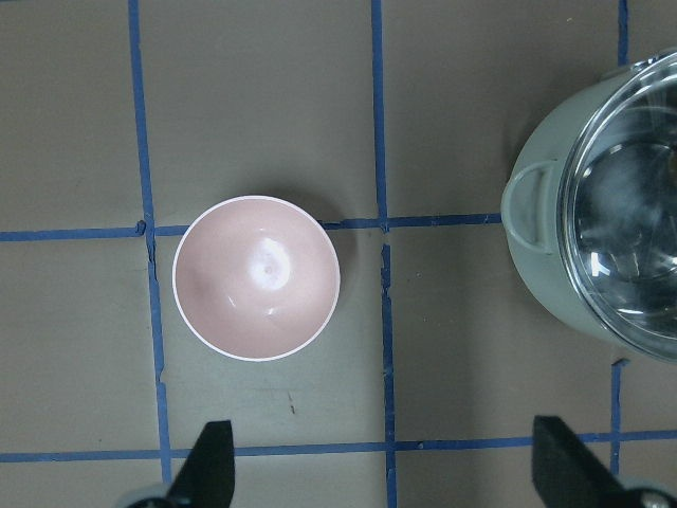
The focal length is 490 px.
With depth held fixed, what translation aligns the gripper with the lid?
Right: 23.8 cm and up: 4.7 cm.
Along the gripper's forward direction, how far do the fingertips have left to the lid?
Approximately 29.0 cm.
